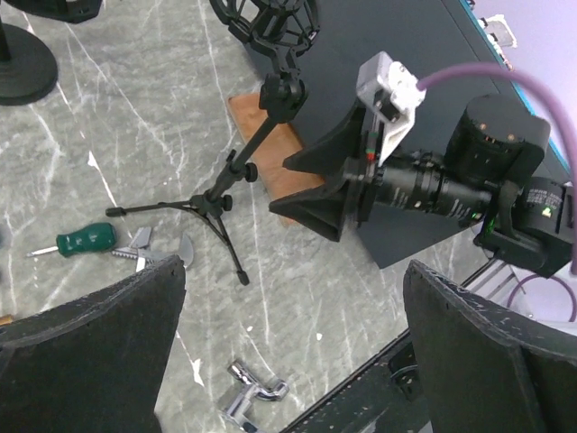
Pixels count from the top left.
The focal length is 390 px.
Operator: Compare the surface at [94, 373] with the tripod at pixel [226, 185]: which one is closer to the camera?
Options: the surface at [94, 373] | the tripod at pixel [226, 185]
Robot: the surface at [94, 373]
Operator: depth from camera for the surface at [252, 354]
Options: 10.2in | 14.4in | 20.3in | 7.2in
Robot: 20.3in
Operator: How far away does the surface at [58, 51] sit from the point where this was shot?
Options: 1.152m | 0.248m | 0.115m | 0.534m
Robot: 0.534m
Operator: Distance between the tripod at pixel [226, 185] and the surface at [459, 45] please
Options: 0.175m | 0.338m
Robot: 0.338m
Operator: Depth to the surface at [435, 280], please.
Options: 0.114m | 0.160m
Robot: 0.114m
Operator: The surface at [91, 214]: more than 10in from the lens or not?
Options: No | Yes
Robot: Yes
